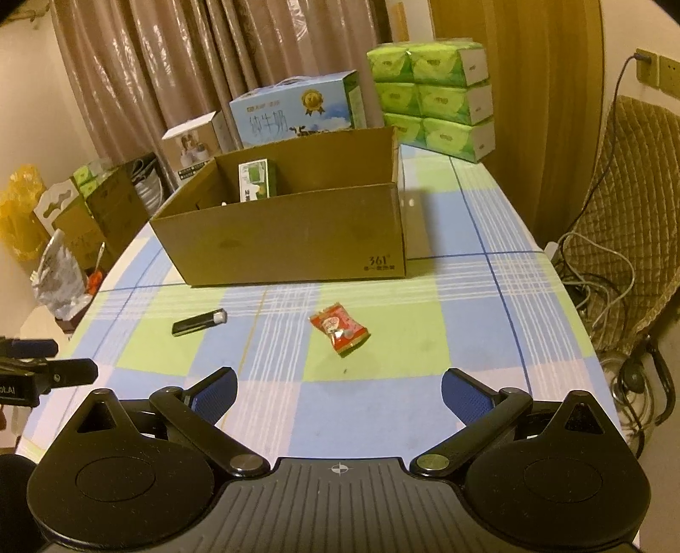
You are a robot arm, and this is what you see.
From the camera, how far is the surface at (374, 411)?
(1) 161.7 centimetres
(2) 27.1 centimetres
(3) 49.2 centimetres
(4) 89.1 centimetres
(2) 27.1 centimetres
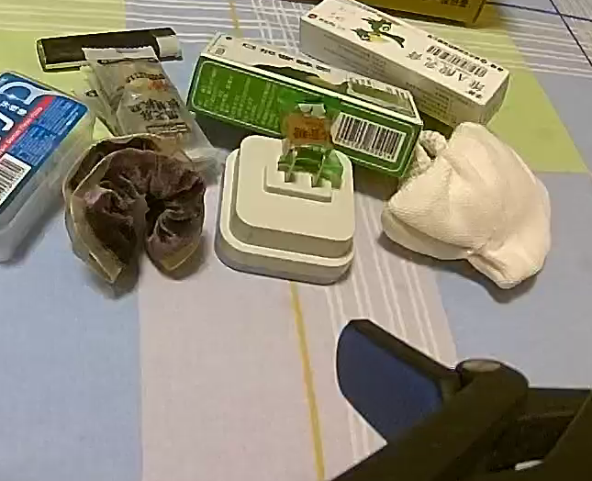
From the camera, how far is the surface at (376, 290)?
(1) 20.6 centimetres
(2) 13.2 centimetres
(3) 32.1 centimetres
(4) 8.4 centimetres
(3) 32.1 centimetres
